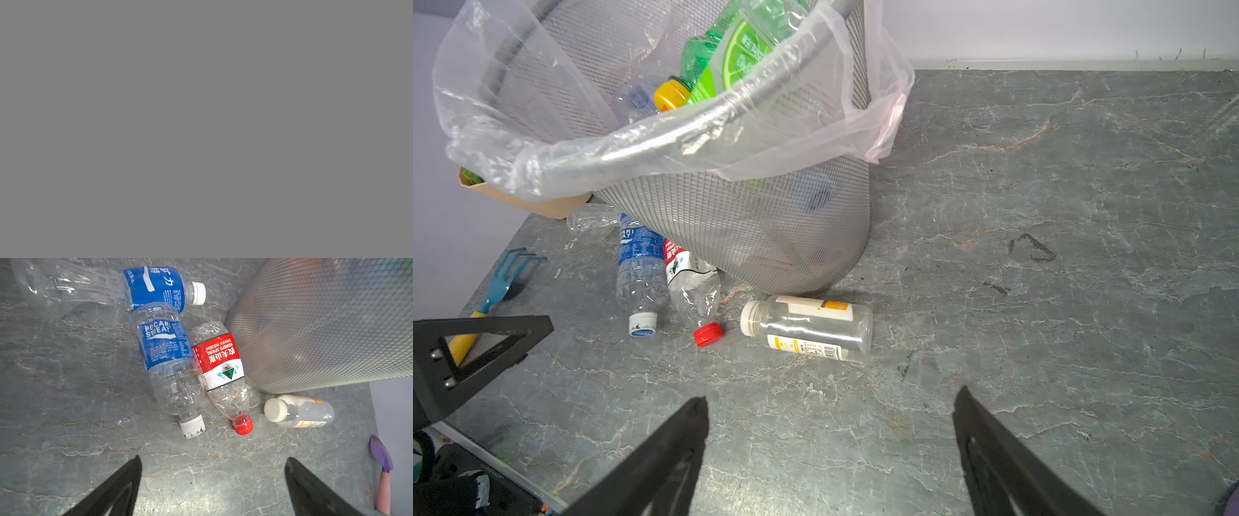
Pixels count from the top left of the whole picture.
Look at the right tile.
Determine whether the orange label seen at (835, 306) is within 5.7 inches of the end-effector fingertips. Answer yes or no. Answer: No
